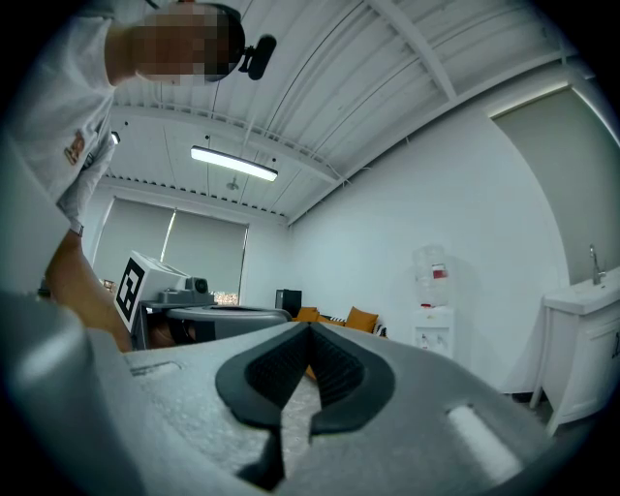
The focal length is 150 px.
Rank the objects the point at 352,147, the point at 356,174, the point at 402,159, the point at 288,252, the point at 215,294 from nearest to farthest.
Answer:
the point at 402,159 < the point at 352,147 < the point at 356,174 < the point at 215,294 < the point at 288,252

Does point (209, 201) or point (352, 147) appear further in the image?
point (209, 201)

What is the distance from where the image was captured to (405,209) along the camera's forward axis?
1403mm

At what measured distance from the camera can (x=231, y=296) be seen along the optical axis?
290.8cm

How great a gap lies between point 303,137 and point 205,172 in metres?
1.885

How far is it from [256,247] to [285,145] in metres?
2.322

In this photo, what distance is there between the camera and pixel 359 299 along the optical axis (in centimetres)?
171.6

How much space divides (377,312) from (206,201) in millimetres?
3784

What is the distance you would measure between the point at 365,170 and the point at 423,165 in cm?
88.9

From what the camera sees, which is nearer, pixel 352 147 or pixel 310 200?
pixel 352 147

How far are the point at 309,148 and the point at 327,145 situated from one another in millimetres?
269

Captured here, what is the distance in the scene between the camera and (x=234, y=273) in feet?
10.039

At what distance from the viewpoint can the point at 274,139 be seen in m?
1.713

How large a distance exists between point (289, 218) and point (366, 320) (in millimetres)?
3108

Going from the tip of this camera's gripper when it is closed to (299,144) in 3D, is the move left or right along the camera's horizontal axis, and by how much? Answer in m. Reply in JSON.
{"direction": "left", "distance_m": 0.146}

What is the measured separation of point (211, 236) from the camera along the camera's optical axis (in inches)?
115.79

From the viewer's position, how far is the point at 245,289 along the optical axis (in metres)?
3.011

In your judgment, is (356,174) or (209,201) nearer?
(356,174)

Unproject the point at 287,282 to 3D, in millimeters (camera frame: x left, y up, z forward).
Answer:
(572, -809, 3491)

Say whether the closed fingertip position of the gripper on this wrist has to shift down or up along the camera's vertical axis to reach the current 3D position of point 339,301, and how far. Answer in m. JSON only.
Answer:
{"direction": "down", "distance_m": 0.694}

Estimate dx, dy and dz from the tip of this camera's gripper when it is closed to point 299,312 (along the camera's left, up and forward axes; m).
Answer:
(0.190, -1.091, 2.413)

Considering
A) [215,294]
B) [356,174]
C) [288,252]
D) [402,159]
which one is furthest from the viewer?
[288,252]

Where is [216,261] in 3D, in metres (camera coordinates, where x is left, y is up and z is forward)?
(2.082, -0.261, 2.905)

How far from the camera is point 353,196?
83.91 inches

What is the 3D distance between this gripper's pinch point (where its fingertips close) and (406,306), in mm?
1546

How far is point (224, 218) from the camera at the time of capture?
309.3 cm

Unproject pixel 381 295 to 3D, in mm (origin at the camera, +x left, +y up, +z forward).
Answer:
(-778, -516, 1484)
